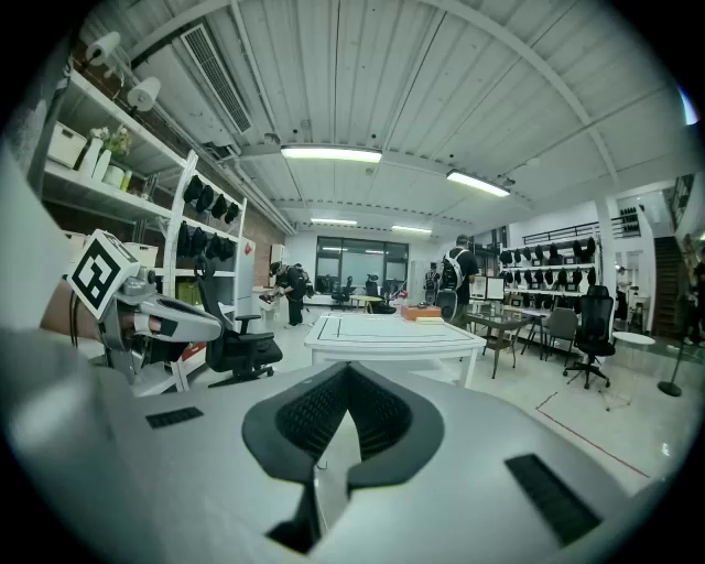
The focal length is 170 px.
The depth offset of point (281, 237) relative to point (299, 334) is 7 feet.
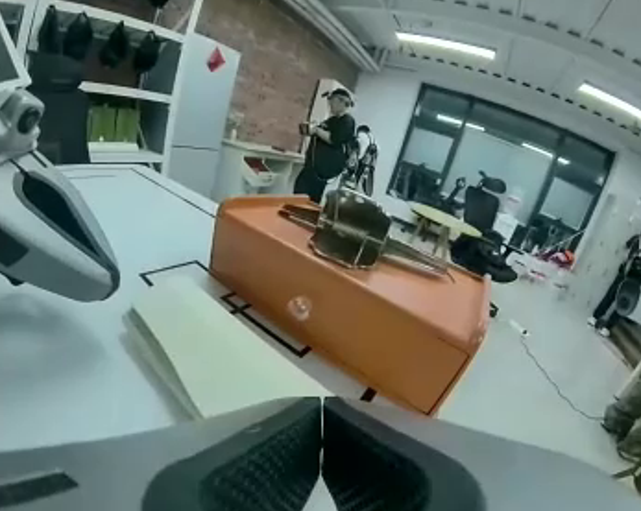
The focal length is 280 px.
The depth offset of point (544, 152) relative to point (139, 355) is 11 feet.
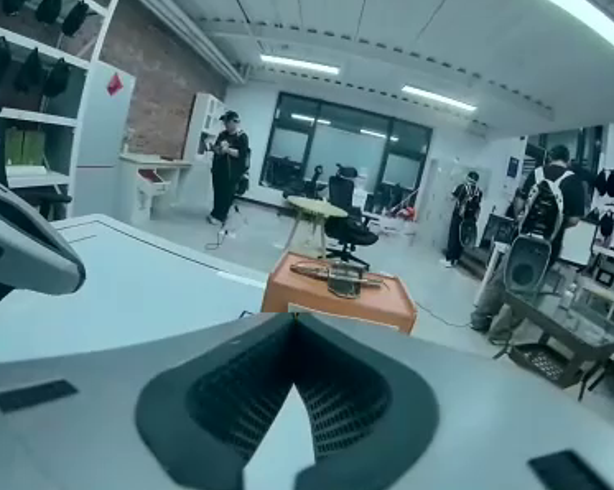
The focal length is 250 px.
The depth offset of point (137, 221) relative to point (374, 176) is -6 feet.
